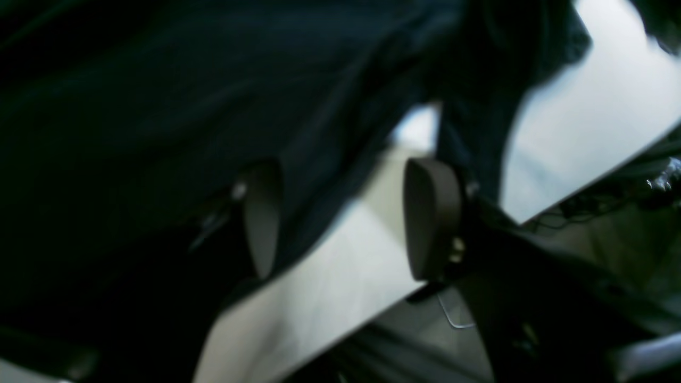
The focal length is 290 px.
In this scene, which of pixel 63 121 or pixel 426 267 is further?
pixel 63 121

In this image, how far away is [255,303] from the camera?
15.8cm

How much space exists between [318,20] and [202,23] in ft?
0.259

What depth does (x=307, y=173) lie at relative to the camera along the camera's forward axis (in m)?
0.188

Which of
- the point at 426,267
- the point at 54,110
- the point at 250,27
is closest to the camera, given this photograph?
the point at 426,267

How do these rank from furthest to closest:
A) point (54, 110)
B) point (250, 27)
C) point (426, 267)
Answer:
point (250, 27) → point (54, 110) → point (426, 267)

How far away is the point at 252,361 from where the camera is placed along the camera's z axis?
0.500 feet

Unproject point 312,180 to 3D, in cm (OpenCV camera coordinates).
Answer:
(-2.2, -0.9, 18.8)

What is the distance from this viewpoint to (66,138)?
0.475 feet

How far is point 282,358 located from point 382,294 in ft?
0.242

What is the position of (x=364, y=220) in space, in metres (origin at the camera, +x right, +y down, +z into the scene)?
(0.012, 0.018, 0.197)

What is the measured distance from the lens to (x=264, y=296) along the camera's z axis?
0.527 feet

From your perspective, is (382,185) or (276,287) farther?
(382,185)

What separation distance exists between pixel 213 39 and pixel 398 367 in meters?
0.328

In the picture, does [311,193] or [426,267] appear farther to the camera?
[311,193]

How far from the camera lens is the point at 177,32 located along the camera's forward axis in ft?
0.557

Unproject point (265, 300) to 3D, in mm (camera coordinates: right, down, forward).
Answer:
(-45, 59, 161)

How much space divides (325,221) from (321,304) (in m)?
0.050

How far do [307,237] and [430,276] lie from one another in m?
0.099

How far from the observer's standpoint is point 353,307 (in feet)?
0.603

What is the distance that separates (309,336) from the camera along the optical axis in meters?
0.168

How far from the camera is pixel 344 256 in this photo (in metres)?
0.187

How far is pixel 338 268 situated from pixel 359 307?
3.0 cm
